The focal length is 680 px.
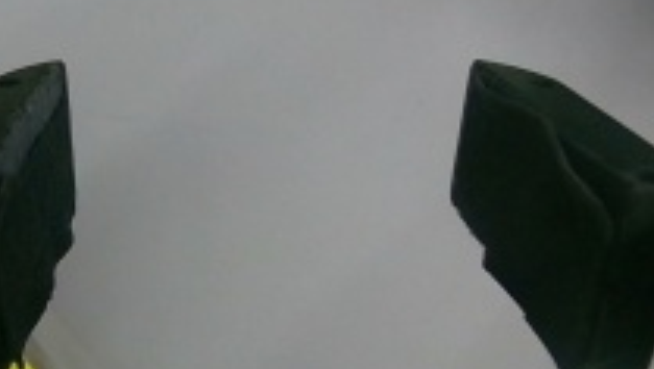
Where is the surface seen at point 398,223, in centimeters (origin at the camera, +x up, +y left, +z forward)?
(-1.4, -2.6, 26.2)

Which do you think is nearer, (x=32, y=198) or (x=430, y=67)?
(x=32, y=198)

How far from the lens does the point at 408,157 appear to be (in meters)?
0.27

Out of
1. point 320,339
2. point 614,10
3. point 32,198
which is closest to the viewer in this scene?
point 32,198

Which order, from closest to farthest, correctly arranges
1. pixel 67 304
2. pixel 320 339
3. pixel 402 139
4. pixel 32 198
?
pixel 32 198
pixel 67 304
pixel 320 339
pixel 402 139

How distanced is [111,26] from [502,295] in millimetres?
178

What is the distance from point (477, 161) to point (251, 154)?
15.7cm

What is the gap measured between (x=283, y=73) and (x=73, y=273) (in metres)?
0.11

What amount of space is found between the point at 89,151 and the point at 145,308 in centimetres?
6.0

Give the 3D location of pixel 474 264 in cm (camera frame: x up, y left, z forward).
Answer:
(-2.9, -5.3, 26.5)

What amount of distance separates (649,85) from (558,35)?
4.2 cm

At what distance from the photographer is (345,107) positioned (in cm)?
26.7

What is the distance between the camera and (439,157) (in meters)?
0.27

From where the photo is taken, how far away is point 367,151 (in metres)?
0.27

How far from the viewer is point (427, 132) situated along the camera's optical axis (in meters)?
0.27

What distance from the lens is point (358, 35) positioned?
0.28 m

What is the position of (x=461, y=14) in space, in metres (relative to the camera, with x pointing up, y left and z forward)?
(0.071, -0.055, 0.290)

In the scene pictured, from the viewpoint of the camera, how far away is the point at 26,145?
80 mm

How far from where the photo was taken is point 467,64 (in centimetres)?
28.5

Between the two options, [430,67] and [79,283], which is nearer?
[79,283]

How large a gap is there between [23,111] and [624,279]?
0.07m

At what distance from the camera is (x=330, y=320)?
0.809 feet

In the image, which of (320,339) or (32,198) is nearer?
(32,198)
